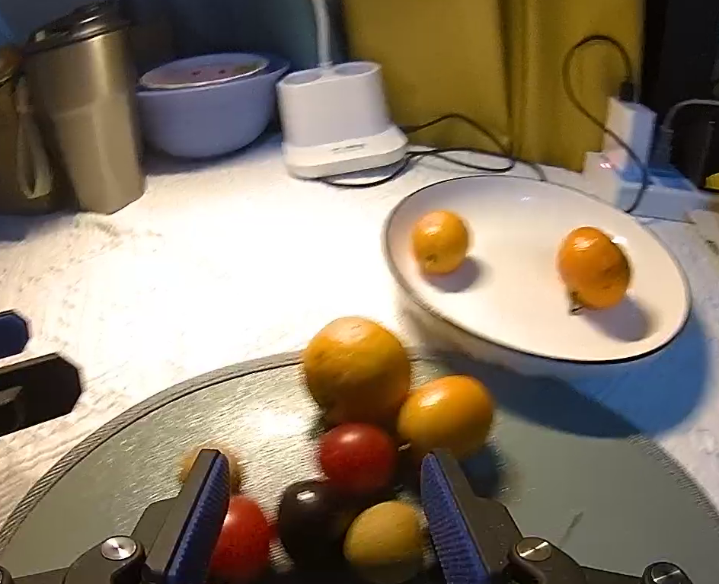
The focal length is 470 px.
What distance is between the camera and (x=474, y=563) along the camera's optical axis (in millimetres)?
73

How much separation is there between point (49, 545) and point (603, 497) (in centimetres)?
22.1

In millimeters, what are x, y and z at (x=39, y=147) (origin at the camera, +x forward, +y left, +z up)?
(295, 247, 121)

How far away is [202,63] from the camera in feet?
1.437

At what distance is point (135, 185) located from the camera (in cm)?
35.3

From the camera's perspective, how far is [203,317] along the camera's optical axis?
0.243 m

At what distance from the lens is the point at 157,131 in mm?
372

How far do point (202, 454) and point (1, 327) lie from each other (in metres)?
0.116

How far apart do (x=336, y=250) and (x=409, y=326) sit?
0.265 ft

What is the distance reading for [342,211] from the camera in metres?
0.335

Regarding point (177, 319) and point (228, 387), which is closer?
point (228, 387)

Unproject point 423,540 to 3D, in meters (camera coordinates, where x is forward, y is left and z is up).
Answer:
(0.129, -0.021, -0.076)

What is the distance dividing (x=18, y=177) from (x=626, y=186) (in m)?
0.479

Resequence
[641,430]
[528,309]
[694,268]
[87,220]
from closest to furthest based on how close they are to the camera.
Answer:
[641,430], [528,309], [694,268], [87,220]

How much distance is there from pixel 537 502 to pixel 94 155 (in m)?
0.362

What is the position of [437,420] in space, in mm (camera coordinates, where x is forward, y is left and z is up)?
(155, -27, -44)

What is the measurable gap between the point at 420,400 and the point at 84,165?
0.310 meters

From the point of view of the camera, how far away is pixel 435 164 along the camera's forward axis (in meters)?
0.403

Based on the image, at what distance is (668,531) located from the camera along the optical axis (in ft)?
0.452

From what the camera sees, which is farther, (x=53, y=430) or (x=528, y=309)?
(x=528, y=309)

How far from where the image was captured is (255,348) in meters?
0.225

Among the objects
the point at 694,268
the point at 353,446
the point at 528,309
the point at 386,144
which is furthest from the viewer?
the point at 386,144

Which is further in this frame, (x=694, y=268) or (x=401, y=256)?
(x=694, y=268)
